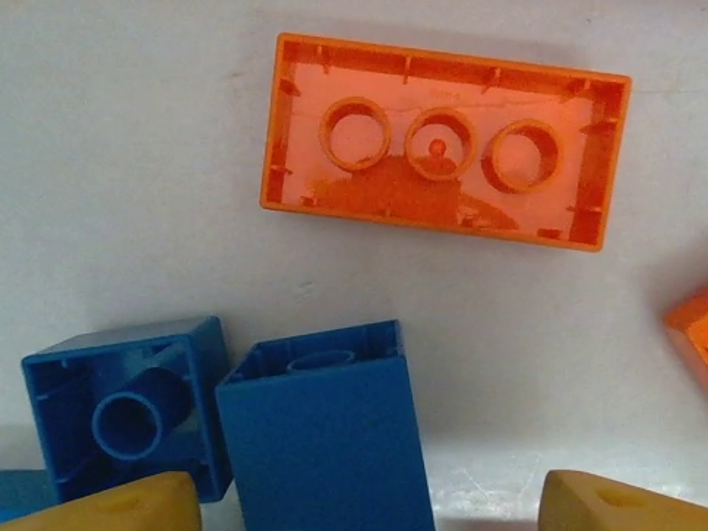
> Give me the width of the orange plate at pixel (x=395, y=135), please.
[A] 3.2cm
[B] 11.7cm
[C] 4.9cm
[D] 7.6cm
A
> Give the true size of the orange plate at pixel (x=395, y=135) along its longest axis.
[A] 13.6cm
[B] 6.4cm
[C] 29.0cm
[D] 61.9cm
B
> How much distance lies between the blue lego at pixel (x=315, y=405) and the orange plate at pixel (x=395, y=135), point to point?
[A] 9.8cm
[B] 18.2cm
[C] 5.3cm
C
